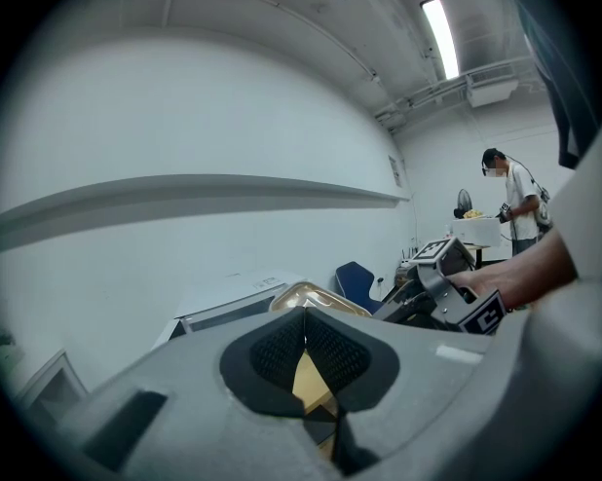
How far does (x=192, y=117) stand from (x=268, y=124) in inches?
17.79

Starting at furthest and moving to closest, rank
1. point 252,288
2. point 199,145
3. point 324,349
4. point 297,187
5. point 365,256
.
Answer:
point 365,256 > point 297,187 > point 199,145 > point 252,288 > point 324,349

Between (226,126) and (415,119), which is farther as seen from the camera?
(415,119)

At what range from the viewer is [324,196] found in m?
1.225

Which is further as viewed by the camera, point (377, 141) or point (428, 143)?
point (428, 143)

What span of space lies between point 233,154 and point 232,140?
87 mm

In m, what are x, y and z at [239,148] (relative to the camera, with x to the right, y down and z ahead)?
(-0.327, -0.481, 0.664)

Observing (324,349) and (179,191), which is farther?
(179,191)

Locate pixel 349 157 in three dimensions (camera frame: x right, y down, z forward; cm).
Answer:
(47.0, -81.7, 128.0)

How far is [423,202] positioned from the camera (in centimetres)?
240.7

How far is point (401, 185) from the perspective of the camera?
7.510 ft

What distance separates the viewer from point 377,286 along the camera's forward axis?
1.640 m

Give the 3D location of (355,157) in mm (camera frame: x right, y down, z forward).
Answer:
(561, -869, 1351)

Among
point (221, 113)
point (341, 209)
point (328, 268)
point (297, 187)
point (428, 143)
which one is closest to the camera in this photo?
point (221, 113)

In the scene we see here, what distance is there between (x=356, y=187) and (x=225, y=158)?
1.097 metres

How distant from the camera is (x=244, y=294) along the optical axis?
44.0 cm

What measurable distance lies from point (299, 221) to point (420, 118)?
3700 mm

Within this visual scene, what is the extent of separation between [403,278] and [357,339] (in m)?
2.390

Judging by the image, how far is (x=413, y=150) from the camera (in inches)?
93.15

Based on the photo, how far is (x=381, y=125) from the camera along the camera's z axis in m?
2.271

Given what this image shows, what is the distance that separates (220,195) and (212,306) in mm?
613

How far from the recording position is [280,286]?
0.492m

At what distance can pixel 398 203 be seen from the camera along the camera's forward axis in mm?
2356
